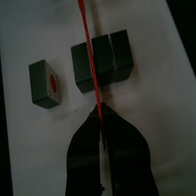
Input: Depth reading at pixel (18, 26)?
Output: 6.8 in
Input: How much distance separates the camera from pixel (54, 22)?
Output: 6.7 in
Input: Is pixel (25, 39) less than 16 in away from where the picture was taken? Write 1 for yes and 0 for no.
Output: 1
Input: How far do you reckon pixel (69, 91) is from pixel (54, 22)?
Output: 3.1 in
